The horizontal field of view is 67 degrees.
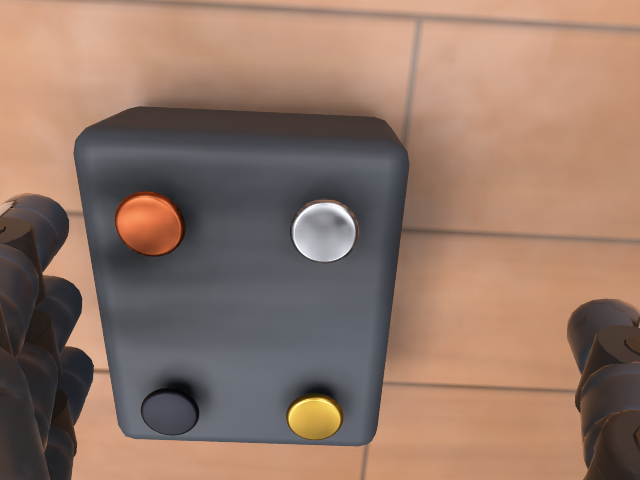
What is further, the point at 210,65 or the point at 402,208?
the point at 210,65

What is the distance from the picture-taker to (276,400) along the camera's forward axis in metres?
0.17

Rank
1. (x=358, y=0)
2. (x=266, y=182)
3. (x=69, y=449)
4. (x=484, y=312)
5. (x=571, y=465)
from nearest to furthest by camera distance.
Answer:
(x=69, y=449) < (x=266, y=182) < (x=358, y=0) < (x=484, y=312) < (x=571, y=465)

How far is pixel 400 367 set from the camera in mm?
230

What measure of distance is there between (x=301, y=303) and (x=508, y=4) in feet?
0.41

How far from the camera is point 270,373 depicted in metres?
0.17

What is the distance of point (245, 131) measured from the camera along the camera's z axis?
0.468ft

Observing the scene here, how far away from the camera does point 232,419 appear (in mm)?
178

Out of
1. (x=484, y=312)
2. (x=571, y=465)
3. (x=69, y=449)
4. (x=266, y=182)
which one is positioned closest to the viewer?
(x=69, y=449)

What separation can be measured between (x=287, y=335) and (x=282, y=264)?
1.05 inches

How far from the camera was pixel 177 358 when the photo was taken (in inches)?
6.56

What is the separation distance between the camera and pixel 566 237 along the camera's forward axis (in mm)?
203

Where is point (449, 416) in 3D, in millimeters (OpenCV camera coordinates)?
(64, 88, 242)

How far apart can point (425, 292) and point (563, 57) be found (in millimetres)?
105

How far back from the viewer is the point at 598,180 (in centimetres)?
19.2

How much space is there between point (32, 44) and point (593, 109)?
0.672 ft

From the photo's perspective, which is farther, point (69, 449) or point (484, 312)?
point (484, 312)

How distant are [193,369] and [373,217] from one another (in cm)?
8.2

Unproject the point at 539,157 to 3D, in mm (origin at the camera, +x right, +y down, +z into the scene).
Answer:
(85, -32, 189)

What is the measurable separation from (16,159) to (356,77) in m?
0.14

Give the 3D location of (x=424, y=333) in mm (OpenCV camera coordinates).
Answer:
(48, 43, 222)

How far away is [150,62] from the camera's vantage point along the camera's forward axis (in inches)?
6.88

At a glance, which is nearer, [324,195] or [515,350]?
[324,195]
